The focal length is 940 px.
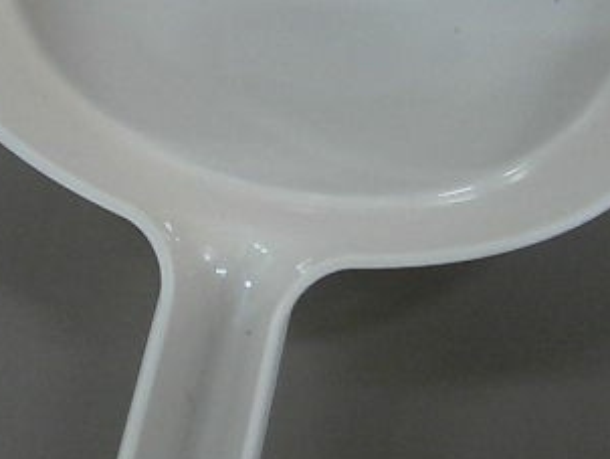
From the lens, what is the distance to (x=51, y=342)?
11.12 inches

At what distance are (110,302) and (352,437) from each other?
83 millimetres

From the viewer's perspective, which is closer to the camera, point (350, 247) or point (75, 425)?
point (350, 247)

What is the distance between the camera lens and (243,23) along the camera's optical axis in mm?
275

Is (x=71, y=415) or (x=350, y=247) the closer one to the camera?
(x=350, y=247)

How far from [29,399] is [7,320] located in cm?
2.5

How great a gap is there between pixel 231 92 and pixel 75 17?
2.01 inches

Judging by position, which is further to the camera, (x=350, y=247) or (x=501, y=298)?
(x=501, y=298)

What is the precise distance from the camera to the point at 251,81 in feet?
0.906

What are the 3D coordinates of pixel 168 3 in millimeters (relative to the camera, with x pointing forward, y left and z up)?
(275, 40, 67)

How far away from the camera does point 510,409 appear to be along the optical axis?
0.929 feet

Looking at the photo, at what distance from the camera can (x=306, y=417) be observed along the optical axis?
0.284 meters

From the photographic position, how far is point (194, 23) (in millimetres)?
275

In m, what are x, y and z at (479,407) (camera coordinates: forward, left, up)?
(0.283, -0.052, -0.053)

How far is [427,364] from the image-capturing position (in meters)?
0.282

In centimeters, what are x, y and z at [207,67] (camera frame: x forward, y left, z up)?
(27.6, 2.9, 4.8)

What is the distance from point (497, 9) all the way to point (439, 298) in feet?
0.285

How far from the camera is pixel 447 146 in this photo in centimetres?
27.6

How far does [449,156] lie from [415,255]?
0.124ft

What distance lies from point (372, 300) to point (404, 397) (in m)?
0.031

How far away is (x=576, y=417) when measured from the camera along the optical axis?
28.3 cm
